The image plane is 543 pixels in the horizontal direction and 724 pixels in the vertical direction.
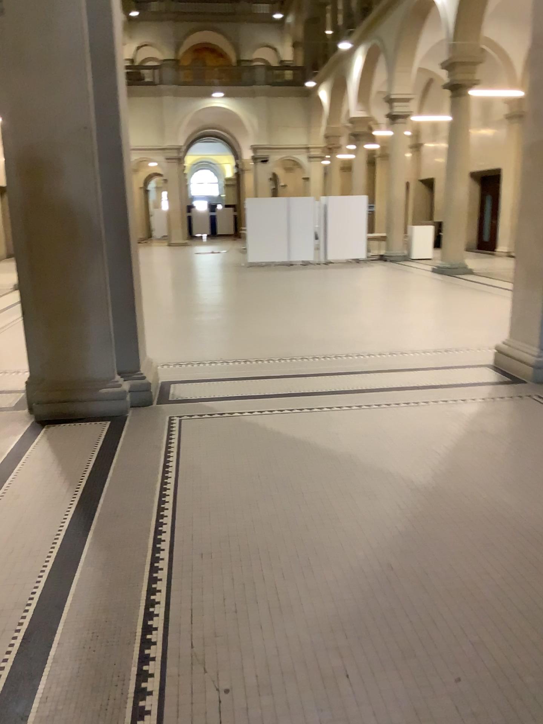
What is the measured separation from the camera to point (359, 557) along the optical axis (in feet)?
8.89

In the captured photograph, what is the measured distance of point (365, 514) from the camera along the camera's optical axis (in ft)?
10.1

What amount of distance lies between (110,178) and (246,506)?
2.83 metres

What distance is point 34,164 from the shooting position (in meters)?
4.34

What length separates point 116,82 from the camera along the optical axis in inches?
180

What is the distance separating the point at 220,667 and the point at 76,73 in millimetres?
4000

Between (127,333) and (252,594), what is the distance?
290 cm

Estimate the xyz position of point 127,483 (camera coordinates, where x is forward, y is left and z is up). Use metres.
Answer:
(3.50, 0.84, -0.76)

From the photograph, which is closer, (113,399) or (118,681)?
(118,681)

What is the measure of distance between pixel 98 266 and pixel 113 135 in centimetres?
100

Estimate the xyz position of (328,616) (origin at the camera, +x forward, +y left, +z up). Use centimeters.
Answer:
(232, -22, -102)

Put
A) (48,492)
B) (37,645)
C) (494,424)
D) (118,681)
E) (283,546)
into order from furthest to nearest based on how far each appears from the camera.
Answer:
(494,424)
(48,492)
(283,546)
(37,645)
(118,681)

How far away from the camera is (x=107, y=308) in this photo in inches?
188

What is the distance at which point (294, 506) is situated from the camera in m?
3.20

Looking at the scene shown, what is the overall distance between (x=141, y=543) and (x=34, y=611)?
1.99 ft

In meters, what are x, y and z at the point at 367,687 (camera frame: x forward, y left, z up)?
(1.97, -0.32, -1.10)

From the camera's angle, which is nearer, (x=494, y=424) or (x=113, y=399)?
(x=494, y=424)

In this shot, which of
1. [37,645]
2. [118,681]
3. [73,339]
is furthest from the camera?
[73,339]

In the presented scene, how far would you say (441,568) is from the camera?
2.61m

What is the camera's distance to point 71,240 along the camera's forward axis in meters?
4.50

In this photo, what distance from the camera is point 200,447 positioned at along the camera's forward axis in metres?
4.03

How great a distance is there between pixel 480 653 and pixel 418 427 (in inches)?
89.7
